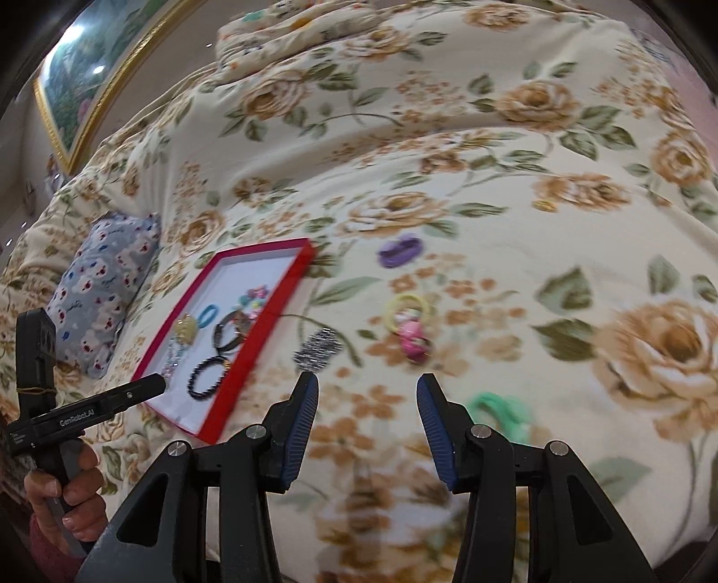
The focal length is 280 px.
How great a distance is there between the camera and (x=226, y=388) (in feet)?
0.775

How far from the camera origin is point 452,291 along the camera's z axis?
0.797ft

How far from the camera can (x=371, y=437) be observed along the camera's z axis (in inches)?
6.74

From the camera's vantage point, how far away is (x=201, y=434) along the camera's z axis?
20.3 centimetres

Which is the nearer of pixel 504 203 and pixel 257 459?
pixel 257 459

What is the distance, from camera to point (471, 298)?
229 millimetres

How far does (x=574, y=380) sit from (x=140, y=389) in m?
0.327

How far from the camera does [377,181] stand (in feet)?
1.482

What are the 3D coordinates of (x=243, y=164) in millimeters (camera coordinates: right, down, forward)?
(-291, -346, 558)

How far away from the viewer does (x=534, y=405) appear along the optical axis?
0.472 feet

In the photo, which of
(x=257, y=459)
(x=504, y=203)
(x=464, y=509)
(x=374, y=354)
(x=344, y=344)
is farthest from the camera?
(x=504, y=203)

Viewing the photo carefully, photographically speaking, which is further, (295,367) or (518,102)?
(518,102)

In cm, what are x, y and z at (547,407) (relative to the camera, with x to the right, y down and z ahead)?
(11.6, 6.3, 13.8)

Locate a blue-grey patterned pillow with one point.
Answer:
(101, 287)

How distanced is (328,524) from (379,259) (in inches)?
10.46

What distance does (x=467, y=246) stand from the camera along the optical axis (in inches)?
10.71

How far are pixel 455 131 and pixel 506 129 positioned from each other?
107 mm

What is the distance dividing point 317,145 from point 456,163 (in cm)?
30.1
